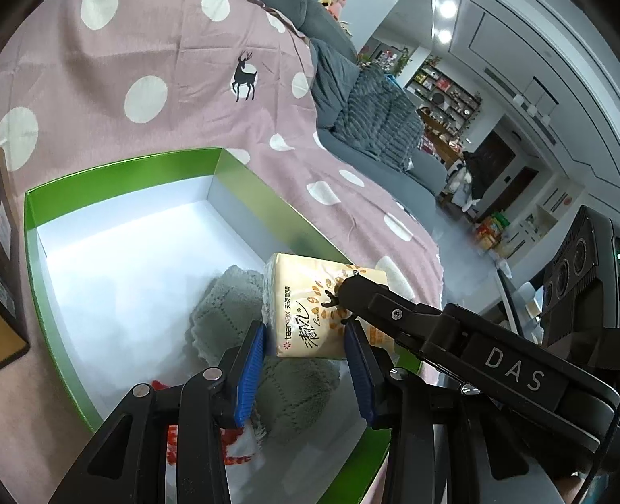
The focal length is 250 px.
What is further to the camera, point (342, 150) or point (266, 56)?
point (342, 150)

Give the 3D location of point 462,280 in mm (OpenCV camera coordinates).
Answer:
(1425, 250, 1993)

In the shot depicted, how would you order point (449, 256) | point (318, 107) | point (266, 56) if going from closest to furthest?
point (266, 56) → point (318, 107) → point (449, 256)

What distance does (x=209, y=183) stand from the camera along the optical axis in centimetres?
25.5

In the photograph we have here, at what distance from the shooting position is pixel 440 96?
3.191 meters

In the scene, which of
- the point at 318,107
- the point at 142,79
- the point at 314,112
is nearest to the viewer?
the point at 142,79

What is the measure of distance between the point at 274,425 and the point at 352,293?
0.315 feet

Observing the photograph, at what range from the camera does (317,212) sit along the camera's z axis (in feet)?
1.182

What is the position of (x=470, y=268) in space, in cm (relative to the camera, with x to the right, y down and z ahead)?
(183.1, 17.1, 240.1)

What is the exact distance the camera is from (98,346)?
0.376 ft

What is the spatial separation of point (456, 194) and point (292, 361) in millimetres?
3159

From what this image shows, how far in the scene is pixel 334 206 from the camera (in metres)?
0.397

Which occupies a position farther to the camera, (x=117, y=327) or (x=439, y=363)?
(x=117, y=327)

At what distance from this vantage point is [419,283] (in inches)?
14.22

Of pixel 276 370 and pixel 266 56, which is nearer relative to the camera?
pixel 276 370

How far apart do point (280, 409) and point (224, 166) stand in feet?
0.743

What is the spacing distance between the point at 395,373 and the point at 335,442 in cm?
13.2

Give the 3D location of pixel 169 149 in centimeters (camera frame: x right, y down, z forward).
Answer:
(-21.1, -15.8, 31.1)

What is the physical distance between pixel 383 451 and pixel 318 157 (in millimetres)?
585

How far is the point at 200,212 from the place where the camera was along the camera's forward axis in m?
0.253

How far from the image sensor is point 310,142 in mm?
617

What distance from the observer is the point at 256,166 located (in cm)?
37.7

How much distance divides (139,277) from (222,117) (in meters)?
0.335
